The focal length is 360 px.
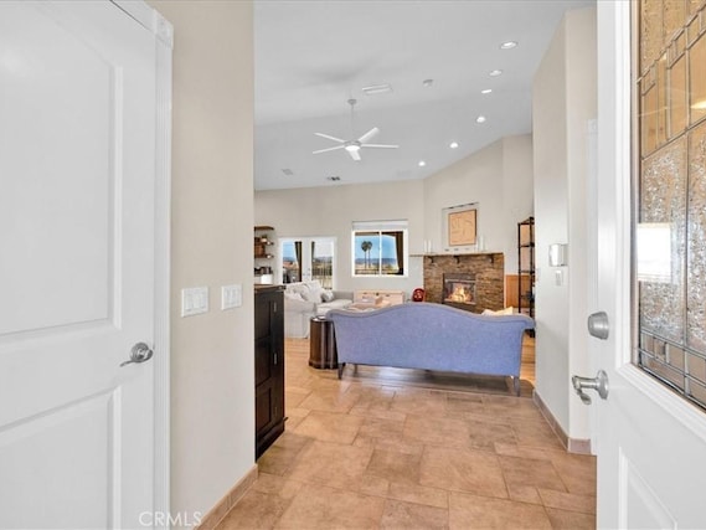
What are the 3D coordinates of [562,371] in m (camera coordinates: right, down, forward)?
(1.49, 0.76, 2.62)

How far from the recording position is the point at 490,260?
7.06m

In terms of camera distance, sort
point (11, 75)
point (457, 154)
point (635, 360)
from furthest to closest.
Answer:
1. point (457, 154)
2. point (11, 75)
3. point (635, 360)

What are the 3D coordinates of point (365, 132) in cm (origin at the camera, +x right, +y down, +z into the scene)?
(20, -230, 624)

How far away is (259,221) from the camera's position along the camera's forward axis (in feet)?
31.0

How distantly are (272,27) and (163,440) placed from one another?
3.18 meters

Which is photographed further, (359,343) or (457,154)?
(457,154)

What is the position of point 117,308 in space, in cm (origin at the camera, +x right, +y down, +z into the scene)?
(-78, 14, 116)

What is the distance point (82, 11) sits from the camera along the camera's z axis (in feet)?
3.40

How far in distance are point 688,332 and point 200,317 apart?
63.4 inches

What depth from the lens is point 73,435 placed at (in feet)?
3.38

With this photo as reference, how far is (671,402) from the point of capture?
1.94ft

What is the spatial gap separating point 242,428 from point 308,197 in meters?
7.68

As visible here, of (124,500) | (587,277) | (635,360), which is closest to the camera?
(635,360)

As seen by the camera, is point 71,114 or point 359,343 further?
point 359,343

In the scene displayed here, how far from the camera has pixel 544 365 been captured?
3069 mm

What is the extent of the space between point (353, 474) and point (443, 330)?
5.91 ft

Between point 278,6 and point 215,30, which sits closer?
point 215,30

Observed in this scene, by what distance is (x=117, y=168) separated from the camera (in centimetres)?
116

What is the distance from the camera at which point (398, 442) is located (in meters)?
2.51

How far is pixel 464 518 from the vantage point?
177 cm

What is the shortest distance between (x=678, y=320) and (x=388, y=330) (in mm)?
3112

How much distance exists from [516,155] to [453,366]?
4.71 meters
